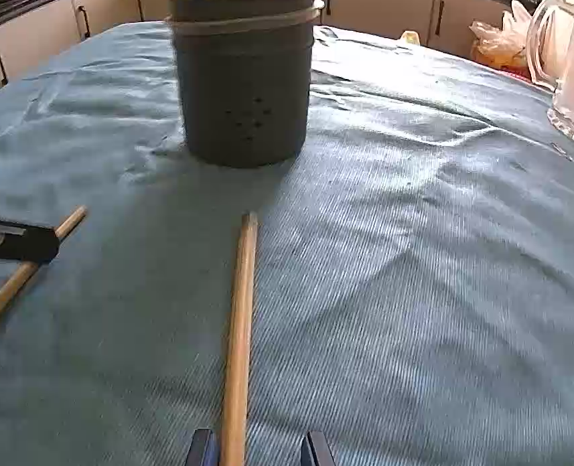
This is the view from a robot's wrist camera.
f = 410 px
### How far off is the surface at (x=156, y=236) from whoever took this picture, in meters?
0.190 meters.

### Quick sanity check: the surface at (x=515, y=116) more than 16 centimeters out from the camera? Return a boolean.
True

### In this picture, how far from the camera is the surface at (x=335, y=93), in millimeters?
326 millimeters.

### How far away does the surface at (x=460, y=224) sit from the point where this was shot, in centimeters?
20.9 centimeters.

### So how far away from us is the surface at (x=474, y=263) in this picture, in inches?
7.4 inches.

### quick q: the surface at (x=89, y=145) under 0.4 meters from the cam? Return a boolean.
True

